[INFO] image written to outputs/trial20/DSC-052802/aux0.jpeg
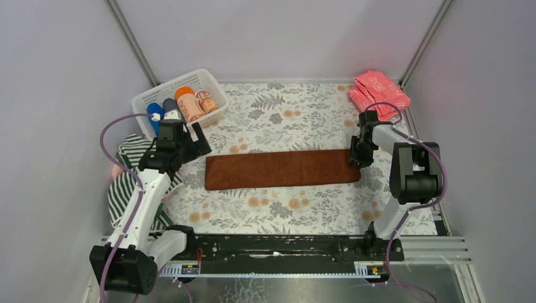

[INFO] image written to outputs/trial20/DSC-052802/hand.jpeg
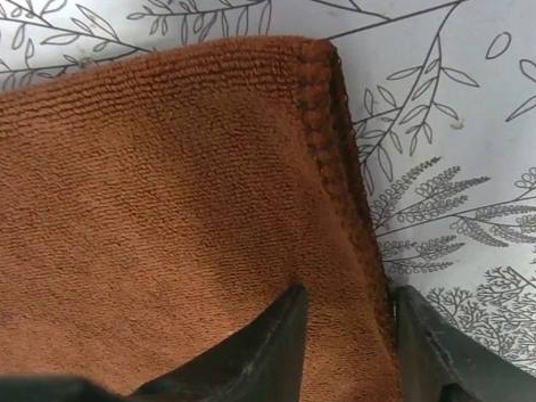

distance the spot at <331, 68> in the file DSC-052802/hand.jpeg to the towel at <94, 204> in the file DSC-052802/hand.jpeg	7.6 cm.
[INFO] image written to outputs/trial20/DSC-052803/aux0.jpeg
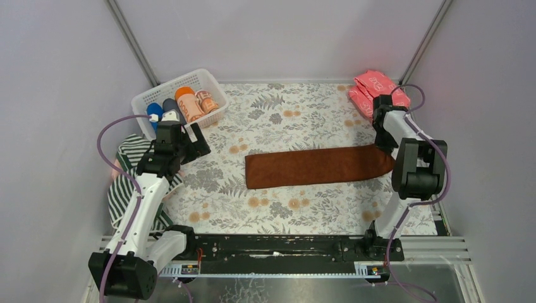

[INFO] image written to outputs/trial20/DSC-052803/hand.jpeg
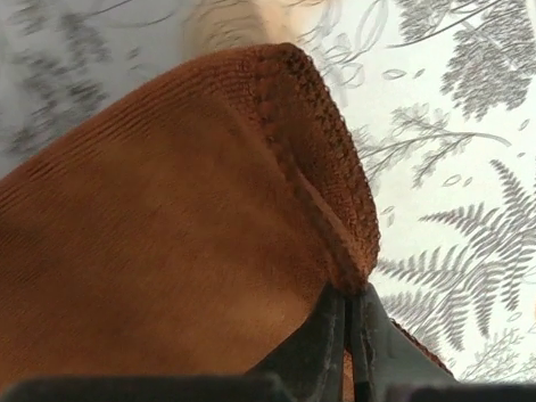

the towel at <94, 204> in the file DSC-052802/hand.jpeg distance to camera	14.1 cm.
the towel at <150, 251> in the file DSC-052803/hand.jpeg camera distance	16.8 cm.
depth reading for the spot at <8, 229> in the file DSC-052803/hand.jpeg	16.4 cm.
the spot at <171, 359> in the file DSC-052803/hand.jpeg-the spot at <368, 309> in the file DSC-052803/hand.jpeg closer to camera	The spot at <368, 309> in the file DSC-052803/hand.jpeg.
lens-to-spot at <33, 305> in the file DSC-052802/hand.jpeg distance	17.4 cm.
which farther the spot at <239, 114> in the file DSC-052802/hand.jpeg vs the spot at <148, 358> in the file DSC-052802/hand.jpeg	The spot at <148, 358> in the file DSC-052802/hand.jpeg.
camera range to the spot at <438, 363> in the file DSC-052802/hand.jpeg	8.0 cm.
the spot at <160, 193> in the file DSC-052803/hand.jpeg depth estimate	16.1 cm.
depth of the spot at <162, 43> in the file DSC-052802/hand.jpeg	11.4 cm.
